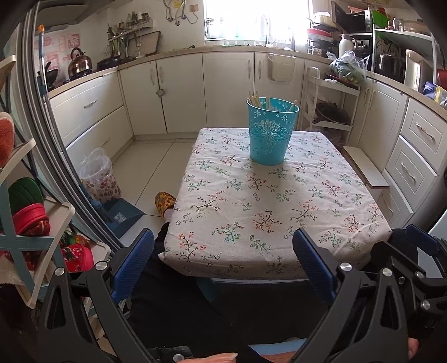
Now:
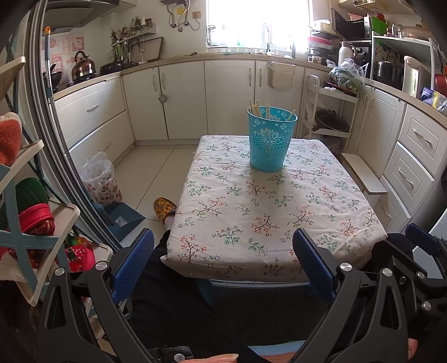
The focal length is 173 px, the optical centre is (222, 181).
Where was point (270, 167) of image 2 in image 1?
[271, 160]
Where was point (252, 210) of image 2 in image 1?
[253, 205]
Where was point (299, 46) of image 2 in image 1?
[298, 39]
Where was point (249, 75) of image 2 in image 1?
[248, 67]
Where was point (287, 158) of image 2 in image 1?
[288, 151]
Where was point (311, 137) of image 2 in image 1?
[312, 129]
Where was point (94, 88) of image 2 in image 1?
[90, 84]
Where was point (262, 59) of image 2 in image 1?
[261, 51]
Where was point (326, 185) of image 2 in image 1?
[329, 179]
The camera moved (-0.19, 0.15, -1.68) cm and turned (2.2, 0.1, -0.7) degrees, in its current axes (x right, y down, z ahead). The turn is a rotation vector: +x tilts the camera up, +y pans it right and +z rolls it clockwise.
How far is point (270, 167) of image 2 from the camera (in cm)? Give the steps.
In image 1: (271, 160)
Lens distortion: small
Corrected for the turn = (271, 160) rotated by (-2.2, -0.1, 0.7) degrees = (271, 167)
Shift in x = 271 - 270 = 1 px, too small to triangulate
Estimated depth ≈ 46.9 cm
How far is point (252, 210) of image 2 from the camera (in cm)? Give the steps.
In image 1: (253, 205)
Lens distortion: small
Corrected for the turn = (253, 205) rotated by (-2.2, -0.1, 0.7) degrees = (253, 212)
Shift in y = 212 - 210 = 2 px, too small to triangulate
Estimated depth ≈ 36.7 cm
